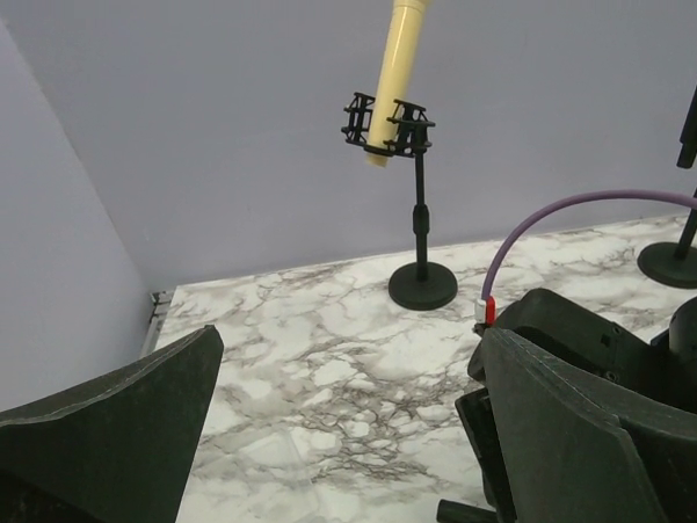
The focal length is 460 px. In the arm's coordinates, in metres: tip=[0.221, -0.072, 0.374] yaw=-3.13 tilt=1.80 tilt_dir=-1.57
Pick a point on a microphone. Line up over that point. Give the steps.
Microphone: at (392, 74)
Where the gripper would land: below the image
Gap right in the image ≈ 0.024 m
Gap up in the image ≈ 0.428 m
Image right, in the arm's axes = (cos(yaw), sin(yaw)) = (cos(-3.13), sin(-3.13)) = (-1.000, -0.012)
Image up, in the arm's axes = (-sin(yaw), cos(yaw)) = (0.012, -1.000)
Move = gap right × image right + gap up × image up = 0.024 × (-1.000, -0.012) + 0.428 × (0.012, -1.000) = (-0.019, -0.428) m
Target = tip + move = (0.221, -0.072) + (-0.019, -0.428) = (0.202, -0.500) m
Distance to move = √((-0.019)² + (-0.428)²) = 0.428 m
Lined up already (within 0.02 m)? 0.428 ≥ 0.02, so no
